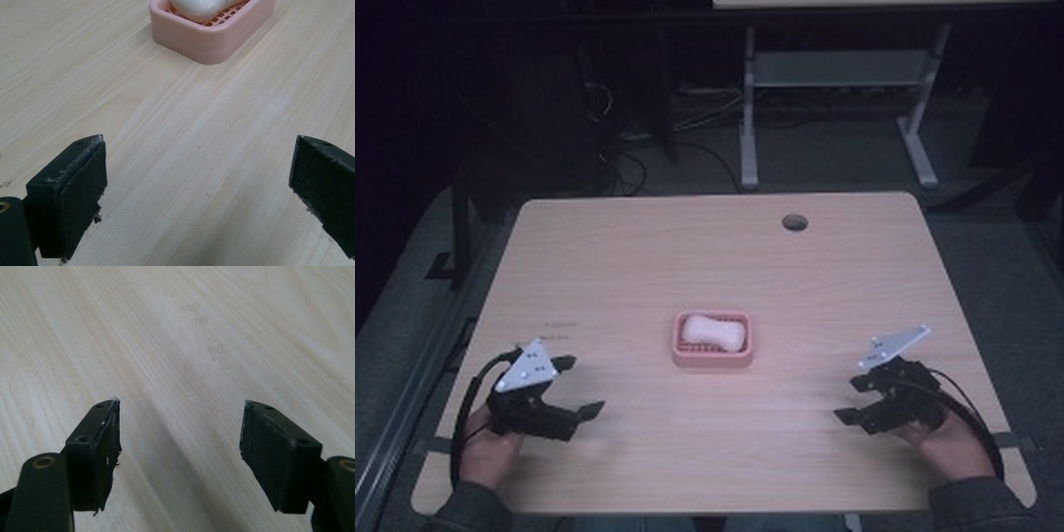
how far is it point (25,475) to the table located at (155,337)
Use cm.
Around 11 cm.

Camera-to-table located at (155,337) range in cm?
Around 15 cm.

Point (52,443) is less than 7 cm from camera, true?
No.

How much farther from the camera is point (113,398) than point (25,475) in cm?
Around 8 cm.

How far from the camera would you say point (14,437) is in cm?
Around 13 cm.

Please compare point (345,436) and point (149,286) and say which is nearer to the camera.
Point (345,436).

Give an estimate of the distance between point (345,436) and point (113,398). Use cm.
Around 12 cm.

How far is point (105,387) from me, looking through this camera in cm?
Around 14 cm.

